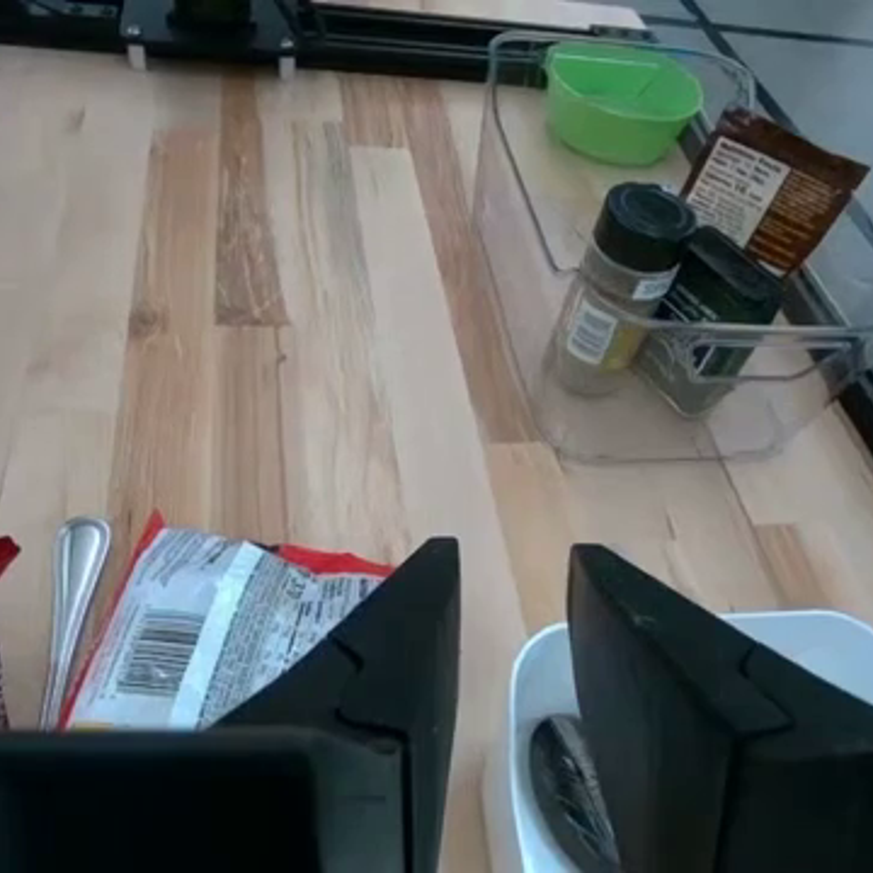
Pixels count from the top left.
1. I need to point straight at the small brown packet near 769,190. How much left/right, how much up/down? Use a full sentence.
Lining up the fingers on the small brown packet near 769,190 means moving them 163 mm right and 33 mm up.
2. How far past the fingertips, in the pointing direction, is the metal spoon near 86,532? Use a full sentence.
Looking down the gripper's axis, the fingertips are behind the metal spoon near 86,532 by 201 mm.
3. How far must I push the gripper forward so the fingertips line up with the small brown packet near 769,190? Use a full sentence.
The fingertips would draw level with the small brown packet near 769,190 after a forward move of 346 mm.
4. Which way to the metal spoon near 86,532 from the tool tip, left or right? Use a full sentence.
The lateral correction needed for the metal spoon near 86,532 is to the left.
